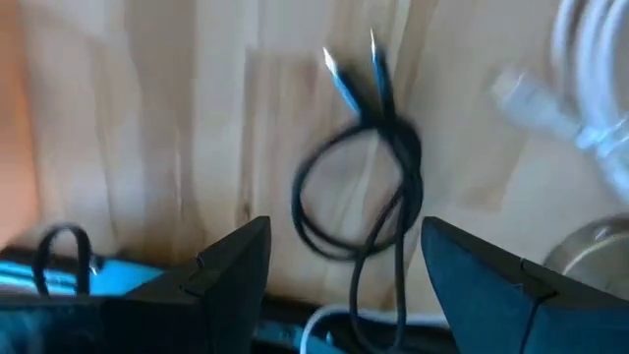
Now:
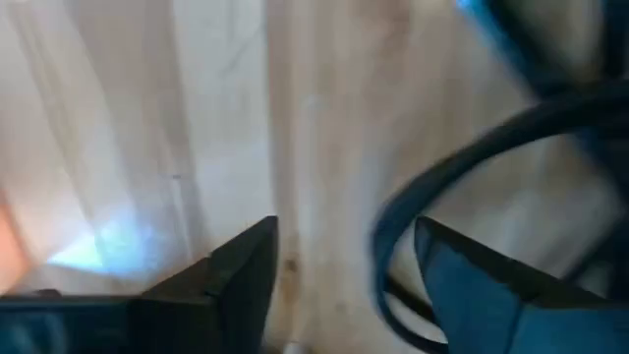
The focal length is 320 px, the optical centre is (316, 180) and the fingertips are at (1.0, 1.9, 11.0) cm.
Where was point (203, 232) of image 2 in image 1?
[191, 186]
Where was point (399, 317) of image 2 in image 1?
[309, 238]
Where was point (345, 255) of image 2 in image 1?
[279, 201]
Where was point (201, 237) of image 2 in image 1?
[189, 188]
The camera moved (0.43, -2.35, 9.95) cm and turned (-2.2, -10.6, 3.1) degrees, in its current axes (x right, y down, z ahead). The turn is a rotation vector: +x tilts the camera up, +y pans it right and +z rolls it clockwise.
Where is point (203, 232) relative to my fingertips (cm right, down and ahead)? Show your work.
In image 1: (191, 186)
Lens distortion: small
Without the rotation = (191, 186) rotated by (2.2, 10.6, -3.1) degrees = (255, 179)
Shift in y = 179 - 232 = -53 px
Pixels from centre = 179 - 180 = -1 px
Depth = (focal length * move down - pixels from centre * move ahead) / shift = (320 * (-2.35) - (-1) * 9.95) / (-53) = (-752 - (-9.95)) / (-53) = -742.05 / (-53) = 14.0 cm
Right of the camera = (x - centre x) * depth / focal length = (203 - 316) * 14.0 / 320 = -4.9 cm
Down from the camera = (y - centre y) * depth / focal length = (232 - 180) * 14.0 / 320 = 2.3 cm
Offset = (right, down, depth) - fingertips = (-4.9, 2.3, 14.0) - (1.0, 1.9, 11.0) = (-5.9, 0.4, 3.0) cm
If I closed now, would that point be between the fingertips? no
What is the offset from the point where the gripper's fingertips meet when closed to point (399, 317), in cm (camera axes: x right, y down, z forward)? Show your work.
In image 1: (309, 238)
Lens distortion: small
Without the rotation = (309, 238) rotated by (2.2, 10.6, -3.1) degrees = (371, 225)
Shift in y = 225 - 317 = -92 px
Pixels from centre = 225 - 180 = 45 px
Depth = (focal length * move down - pixels from centre * move ahead) / shift = (320 * (-2.35) - 45 * 9.95) / (-92) = (-752 - 447.75) / (-92) = -1199.75 / (-92) = 13.0 cm
Right of the camera = (x - centre x) * depth / focal length = (399 - 316) * 13.0 / 320 = 3.4 cm
Down from the camera = (y - centre y) * depth / focal length = (317 - 180) * 13.0 / 320 = 5.6 cm
Offset = (right, down, depth) - fingertips = (3.4, 5.6, 13.0) - (1.0, 1.9, 11.0) = (2.4, 3.7, 2.0) cm
If I closed now, would that point be between the fingertips? no
